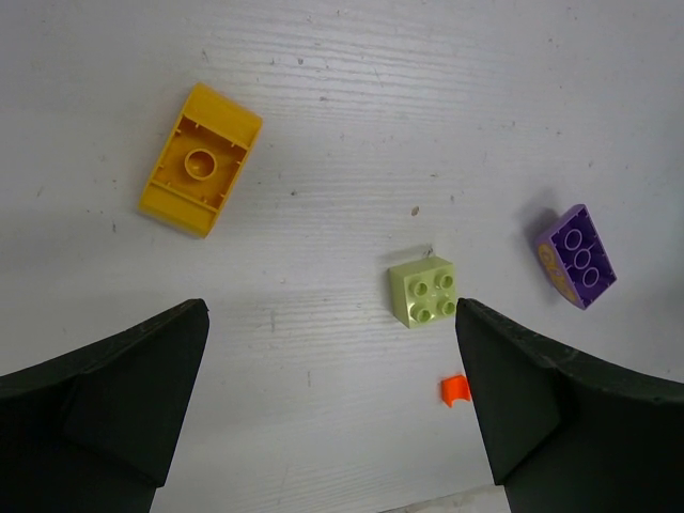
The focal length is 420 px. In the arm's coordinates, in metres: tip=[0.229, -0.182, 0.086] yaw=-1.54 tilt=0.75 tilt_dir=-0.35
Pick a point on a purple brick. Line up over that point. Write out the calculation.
Purple brick: pixel (571, 251)
Going straight down, the gripper lands at: (287, 265)
Offset right in the image: about 0.171 m
Offset up in the image: about 0.000 m
Image right, in the arm's axes = (cos(yaw), sin(yaw)) = (cos(-1.54), sin(-1.54)) = (0.031, -1.000)
Image up, in the arm's axes = (-sin(yaw), cos(yaw)) = (1.000, 0.031)
Move = offset right * image right + offset up * image up = 0.171 * (0.031, -1.000) + 0.000 * (1.000, 0.031) = (0.005, -0.171) m
Target = tip + move = (0.229, -0.182) + (0.005, -0.171) = (0.234, -0.353) m
Length of the move = sqrt(0.005^2 + (-0.171)^2) = 0.171 m
Lined up before the move (within 0.02 m)? 0.171 >= 0.02, so no
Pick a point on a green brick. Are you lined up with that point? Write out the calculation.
Green brick: pixel (423, 283)
Going straight down, the gripper lands at: (287, 265)
Offset right in the image: about 0.069 m
Offset up in the image: about -0.011 m
Image right, in the arm's axes = (cos(yaw), sin(yaw)) = (cos(-1.54), sin(-1.54)) = (0.031, -1.000)
Image up, in the arm's axes = (-sin(yaw), cos(yaw)) = (1.000, 0.031)
Move = offset right * image right + offset up * image up = 0.069 * (0.031, -1.000) + (-0.011) * (1.000, 0.031) = (-0.009, -0.069) m
Target = tip + move = (0.229, -0.182) + (-0.009, -0.069) = (0.220, -0.251) m
Length of the move = sqrt((-0.009)^2 + (-0.069)^2) = 0.070 m
Lined up (within 0.02 m)? 0.070 >= 0.02, so no
